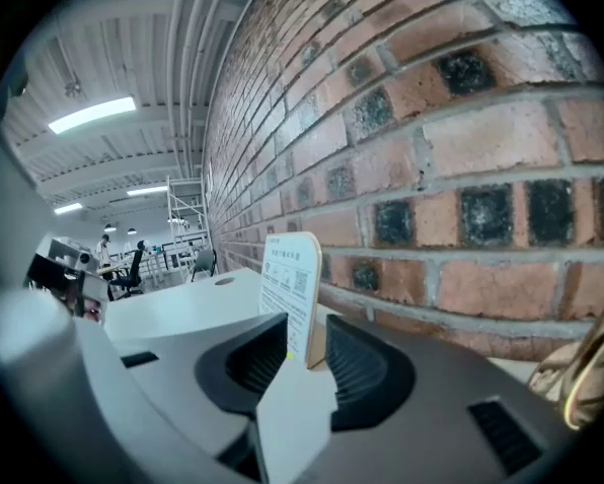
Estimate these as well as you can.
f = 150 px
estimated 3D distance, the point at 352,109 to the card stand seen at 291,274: 19.9 cm
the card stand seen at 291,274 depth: 14.8 cm
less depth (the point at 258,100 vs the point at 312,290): the point at 312,290
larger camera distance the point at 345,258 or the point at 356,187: the point at 345,258
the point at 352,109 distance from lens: 13.8 cm
